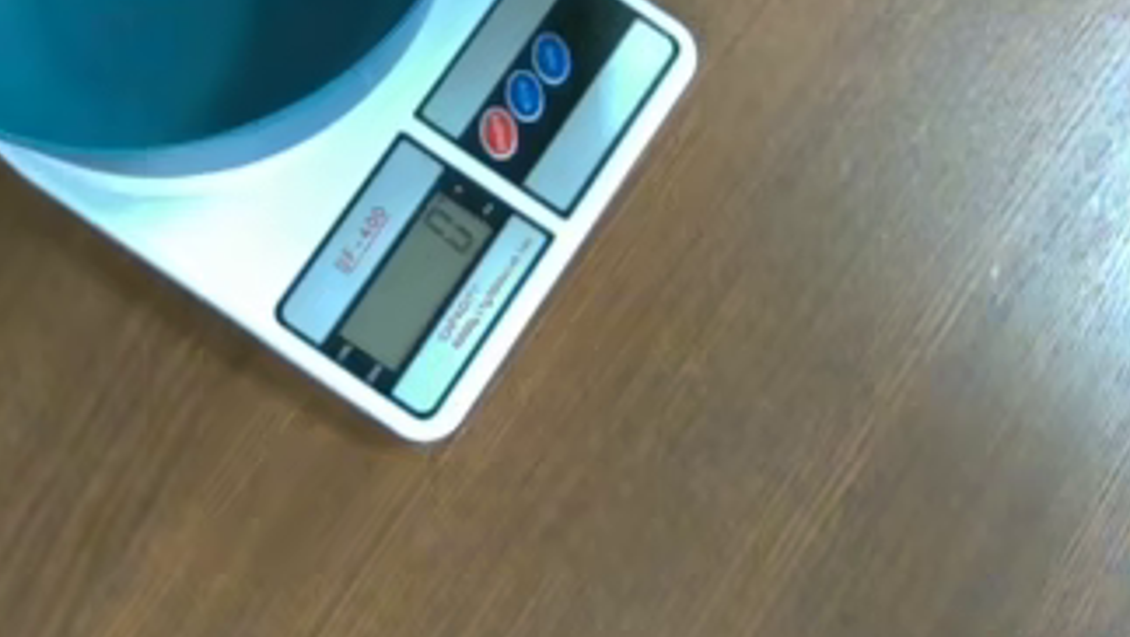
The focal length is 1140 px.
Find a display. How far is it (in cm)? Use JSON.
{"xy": [421, 271], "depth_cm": 33.6}
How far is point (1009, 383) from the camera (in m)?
0.342
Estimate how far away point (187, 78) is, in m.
0.326
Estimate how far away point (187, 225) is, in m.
0.336
